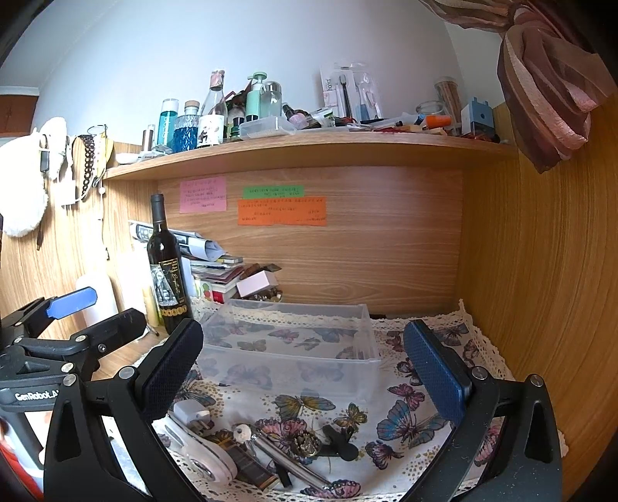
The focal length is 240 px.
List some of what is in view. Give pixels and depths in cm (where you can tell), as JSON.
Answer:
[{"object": "dark wine bottle", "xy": [167, 270], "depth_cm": 39.9}, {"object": "white plug", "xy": [191, 413], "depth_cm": 21.7}, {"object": "metal rod", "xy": [289, 465]}, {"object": "key", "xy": [242, 431], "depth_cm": 21.0}, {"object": "black clip", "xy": [342, 444], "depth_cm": 19.4}]

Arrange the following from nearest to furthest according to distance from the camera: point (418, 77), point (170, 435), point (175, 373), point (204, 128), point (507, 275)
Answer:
point (175, 373), point (170, 435), point (507, 275), point (204, 128), point (418, 77)

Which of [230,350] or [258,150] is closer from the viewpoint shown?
[230,350]

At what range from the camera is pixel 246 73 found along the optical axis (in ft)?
1.541

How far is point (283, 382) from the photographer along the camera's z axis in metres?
0.284

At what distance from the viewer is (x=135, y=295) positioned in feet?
1.486

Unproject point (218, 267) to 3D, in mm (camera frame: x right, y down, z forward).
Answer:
(-178, 25, 471)

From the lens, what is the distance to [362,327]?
15.21 inches

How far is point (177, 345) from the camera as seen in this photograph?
0.079m

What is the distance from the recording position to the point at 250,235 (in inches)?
21.77

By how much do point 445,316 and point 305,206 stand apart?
38.7 centimetres

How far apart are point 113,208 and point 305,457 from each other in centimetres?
59.4

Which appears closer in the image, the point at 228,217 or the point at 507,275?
the point at 507,275

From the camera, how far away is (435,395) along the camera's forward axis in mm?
68

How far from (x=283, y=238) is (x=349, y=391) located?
14.21 inches

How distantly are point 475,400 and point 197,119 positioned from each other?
0.476 metres

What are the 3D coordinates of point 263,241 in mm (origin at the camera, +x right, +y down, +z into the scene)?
(-95, -35, 550)

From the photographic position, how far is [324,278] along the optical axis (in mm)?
543
